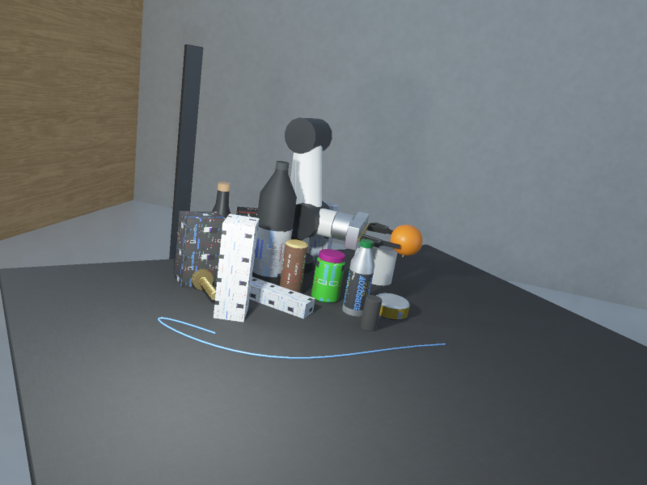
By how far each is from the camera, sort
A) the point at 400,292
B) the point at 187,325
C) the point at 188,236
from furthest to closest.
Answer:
the point at 400,292
the point at 188,236
the point at 187,325

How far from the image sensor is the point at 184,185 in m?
2.874

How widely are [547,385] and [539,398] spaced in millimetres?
70

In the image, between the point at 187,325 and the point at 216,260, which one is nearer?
the point at 187,325

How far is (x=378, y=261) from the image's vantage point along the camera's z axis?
1399 millimetres

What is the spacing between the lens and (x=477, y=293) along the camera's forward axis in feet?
4.859

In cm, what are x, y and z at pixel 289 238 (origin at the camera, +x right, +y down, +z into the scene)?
(-8.1, -1.1, 124.3)

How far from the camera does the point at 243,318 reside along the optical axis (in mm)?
1079

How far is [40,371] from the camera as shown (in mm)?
815

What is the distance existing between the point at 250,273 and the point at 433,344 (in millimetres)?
419

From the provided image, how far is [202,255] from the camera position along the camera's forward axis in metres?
1.203

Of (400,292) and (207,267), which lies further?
(400,292)

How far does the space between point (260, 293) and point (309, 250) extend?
34.1cm

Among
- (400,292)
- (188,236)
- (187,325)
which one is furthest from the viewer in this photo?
(400,292)

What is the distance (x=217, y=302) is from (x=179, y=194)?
6.351 feet

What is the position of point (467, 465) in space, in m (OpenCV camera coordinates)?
(0.210, 0.327, 0.758)

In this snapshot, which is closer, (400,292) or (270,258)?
(270,258)

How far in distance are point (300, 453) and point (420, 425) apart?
0.217m

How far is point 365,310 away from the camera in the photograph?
3.699 ft

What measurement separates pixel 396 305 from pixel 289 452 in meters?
0.550

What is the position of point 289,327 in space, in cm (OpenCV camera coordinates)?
(-7.1, 18.0, 109.1)

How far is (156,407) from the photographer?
30.46 inches

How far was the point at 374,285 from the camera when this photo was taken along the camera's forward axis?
1408 mm
